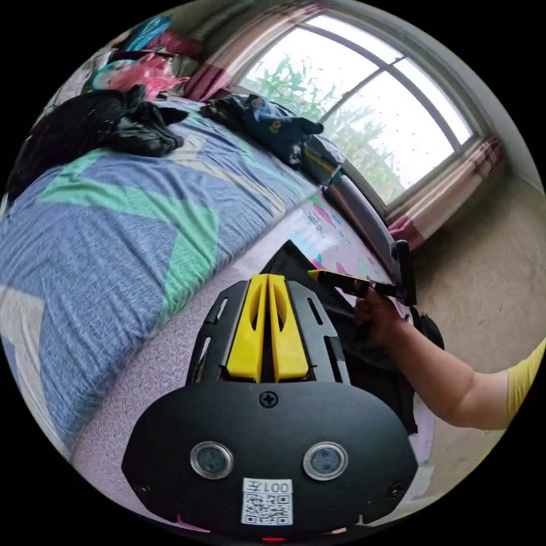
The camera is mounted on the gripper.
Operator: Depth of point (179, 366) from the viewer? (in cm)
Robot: 15.8
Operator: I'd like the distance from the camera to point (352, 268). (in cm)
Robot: 67.7
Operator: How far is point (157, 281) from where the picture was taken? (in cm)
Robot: 14.1
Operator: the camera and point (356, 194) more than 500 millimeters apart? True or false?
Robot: True.
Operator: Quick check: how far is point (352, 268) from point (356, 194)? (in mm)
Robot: 764
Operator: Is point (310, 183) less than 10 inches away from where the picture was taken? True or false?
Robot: False.
